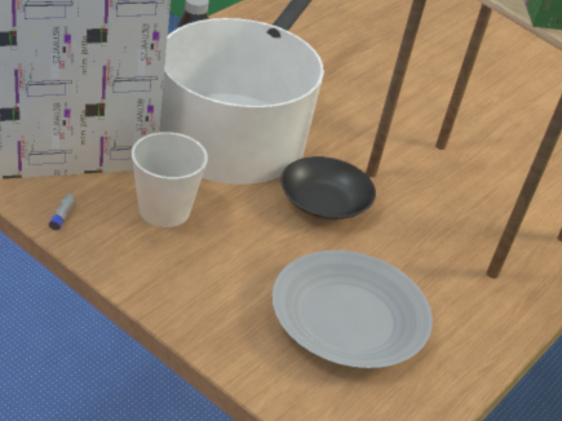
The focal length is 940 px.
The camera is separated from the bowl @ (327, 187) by 115.6 centimetres.
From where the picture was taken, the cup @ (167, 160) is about 107.9 centimetres away.
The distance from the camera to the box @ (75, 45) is 99.4 centimetres.
